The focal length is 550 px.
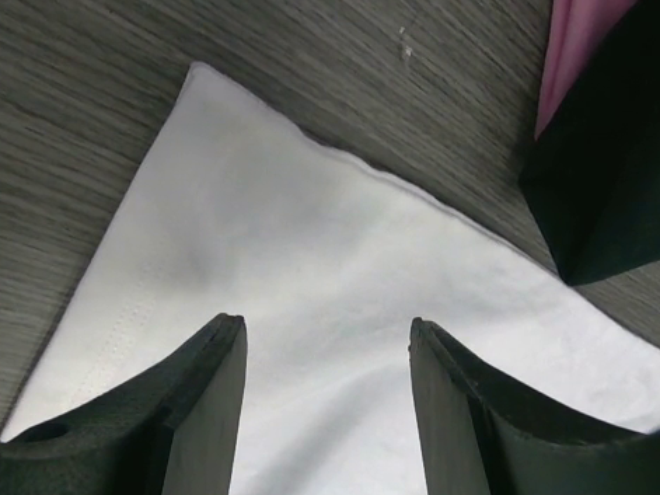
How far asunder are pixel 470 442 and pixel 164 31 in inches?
4.43

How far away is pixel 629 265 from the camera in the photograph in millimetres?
171

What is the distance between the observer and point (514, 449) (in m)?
0.06

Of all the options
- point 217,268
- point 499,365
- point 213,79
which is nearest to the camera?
point 213,79

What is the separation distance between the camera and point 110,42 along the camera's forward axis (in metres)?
0.13

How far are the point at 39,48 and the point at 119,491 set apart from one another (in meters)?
0.10

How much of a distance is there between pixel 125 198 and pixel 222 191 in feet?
0.08

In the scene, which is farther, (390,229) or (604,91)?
(390,229)

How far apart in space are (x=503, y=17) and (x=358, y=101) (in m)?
0.05

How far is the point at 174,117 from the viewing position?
5.53 inches

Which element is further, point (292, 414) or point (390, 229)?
point (292, 414)

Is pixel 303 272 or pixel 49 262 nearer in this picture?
pixel 49 262

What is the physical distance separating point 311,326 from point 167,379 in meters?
0.10

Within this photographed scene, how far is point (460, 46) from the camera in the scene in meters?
0.17

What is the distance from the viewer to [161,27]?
132mm

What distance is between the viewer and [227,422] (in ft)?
0.41

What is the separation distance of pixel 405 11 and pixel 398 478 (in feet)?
0.66

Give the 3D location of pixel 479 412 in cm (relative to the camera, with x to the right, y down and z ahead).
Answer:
(2.3, 2.5, 8.2)

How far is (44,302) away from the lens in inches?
5.90

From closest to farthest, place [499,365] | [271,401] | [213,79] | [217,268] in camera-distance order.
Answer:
[213,79]
[217,268]
[271,401]
[499,365]

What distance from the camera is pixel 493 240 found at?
0.679ft

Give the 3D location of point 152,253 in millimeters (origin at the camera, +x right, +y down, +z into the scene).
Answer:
(-50, 2, 156)

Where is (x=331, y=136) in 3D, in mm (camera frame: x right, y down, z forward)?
(0, -32, 162)
